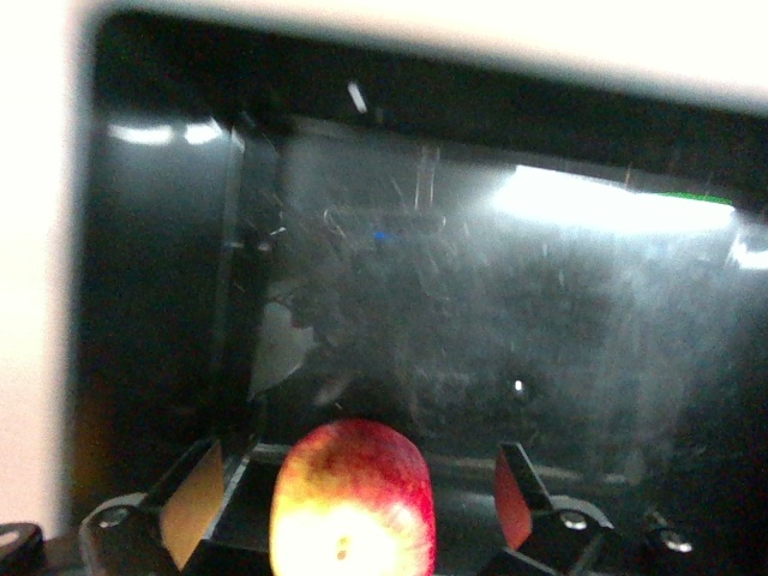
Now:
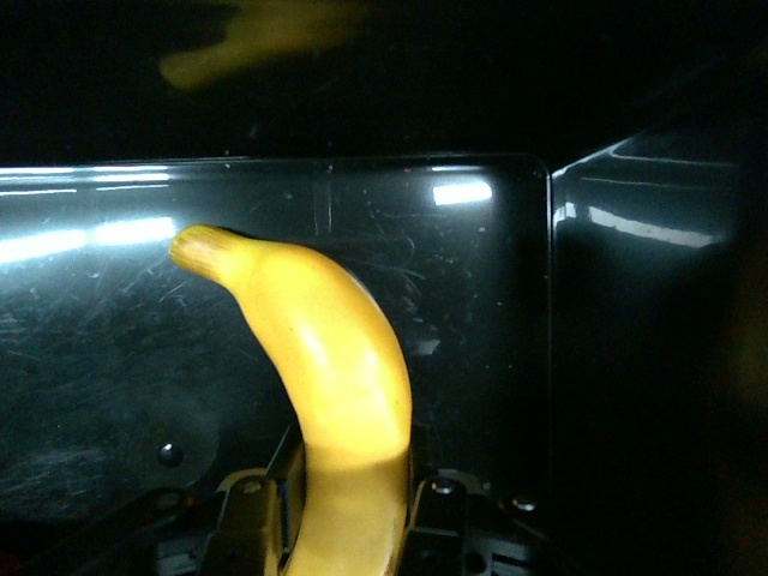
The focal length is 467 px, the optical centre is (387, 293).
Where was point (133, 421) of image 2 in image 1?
[500, 361]
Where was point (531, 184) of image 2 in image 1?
out of view
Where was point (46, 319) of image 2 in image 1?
[460, 272]
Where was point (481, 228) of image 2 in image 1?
out of view
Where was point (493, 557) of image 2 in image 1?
on the gripper
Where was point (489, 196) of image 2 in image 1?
out of view
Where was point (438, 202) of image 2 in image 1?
out of view
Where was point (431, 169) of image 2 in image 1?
out of view
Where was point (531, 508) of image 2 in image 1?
on the gripper
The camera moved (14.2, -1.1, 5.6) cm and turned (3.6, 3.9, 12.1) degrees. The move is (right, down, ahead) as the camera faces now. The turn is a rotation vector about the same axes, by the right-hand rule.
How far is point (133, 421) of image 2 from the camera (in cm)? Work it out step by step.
Match in image 1: (500, 361)
Lens distortion: small
Corrected for the turn = (500, 361) rotated by (-3.6, -3.9, -12.1) degrees = (483, 368)
Shift in x = 483 - 133 = 350 px
Pixels from centre = 483 - 387 = 96 px
Depth = (focal length * move right - pixels from centre * move ahead) / shift = (467 * 14.2 - 96 * 5.6) / 350 = (6631.4 - 537.6) / 350 = 6093.8 / 350 = 17.4 cm
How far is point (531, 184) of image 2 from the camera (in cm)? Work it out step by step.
Match in image 1: out of view, so can't triangulate
Depth ~ 17.7 cm
